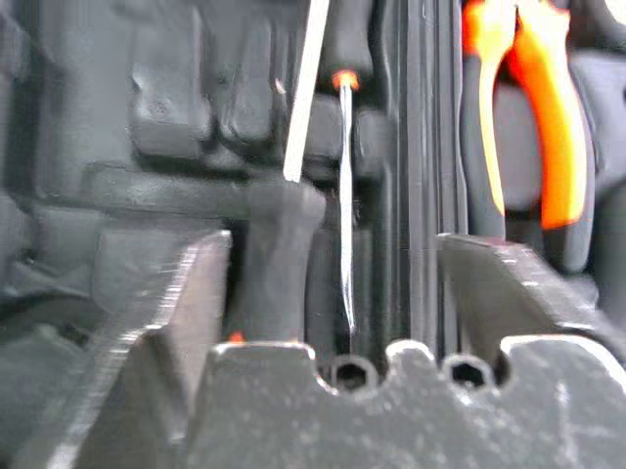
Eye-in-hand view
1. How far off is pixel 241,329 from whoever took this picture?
109 mm.
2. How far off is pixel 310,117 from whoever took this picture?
126 mm.
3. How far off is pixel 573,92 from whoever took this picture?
144 mm.
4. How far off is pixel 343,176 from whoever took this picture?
126 mm.
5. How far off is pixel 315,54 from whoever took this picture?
129 mm.
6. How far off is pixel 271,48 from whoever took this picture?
131 mm.
